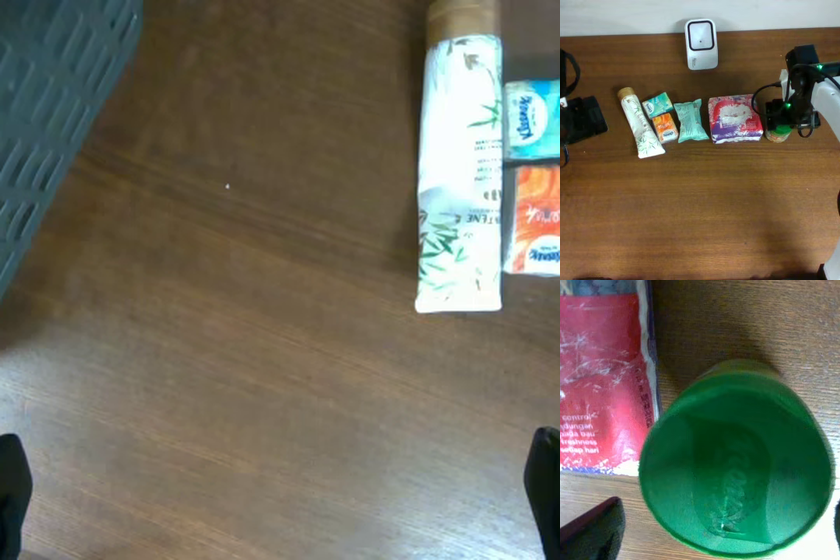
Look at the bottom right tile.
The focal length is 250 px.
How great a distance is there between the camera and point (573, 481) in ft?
0.675

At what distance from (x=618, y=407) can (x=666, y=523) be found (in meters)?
0.055

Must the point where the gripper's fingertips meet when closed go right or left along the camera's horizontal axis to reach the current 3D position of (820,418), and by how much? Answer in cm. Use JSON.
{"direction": "right", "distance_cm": 6.6}

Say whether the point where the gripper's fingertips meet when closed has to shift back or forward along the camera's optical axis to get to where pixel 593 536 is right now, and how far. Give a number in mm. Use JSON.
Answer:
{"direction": "back", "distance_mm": 21}

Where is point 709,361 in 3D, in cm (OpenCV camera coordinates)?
(0.6, -3.6, 15.4)

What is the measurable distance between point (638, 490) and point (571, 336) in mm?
127

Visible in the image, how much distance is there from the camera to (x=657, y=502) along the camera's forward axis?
0.284 ft

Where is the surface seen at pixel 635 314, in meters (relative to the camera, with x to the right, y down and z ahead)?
(-0.029, -0.048, 0.117)

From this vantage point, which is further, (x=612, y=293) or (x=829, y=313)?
(x=829, y=313)

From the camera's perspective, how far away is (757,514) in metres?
0.081

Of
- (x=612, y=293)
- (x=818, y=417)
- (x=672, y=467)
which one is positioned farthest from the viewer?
(x=818, y=417)

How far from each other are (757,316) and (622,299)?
7.3cm

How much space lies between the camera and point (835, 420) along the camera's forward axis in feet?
0.498

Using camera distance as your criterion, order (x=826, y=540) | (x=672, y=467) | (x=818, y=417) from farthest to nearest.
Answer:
(x=826, y=540) → (x=818, y=417) → (x=672, y=467)

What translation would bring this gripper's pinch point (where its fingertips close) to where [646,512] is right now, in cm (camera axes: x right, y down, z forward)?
(-5.2, 3.8, 10.9)

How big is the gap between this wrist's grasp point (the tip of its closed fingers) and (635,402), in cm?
6.3

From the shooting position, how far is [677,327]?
151 millimetres

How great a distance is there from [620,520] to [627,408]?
4.9cm

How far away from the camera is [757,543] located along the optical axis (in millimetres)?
84

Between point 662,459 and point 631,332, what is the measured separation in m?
0.064

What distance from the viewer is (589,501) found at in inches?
8.25

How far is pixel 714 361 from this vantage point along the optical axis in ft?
0.504

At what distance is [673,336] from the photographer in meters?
0.153

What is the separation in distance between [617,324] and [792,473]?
0.297ft

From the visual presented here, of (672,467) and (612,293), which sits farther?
(612,293)

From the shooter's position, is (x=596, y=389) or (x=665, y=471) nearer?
(x=665, y=471)

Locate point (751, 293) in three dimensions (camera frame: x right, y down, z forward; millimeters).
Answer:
(29, -71, 138)
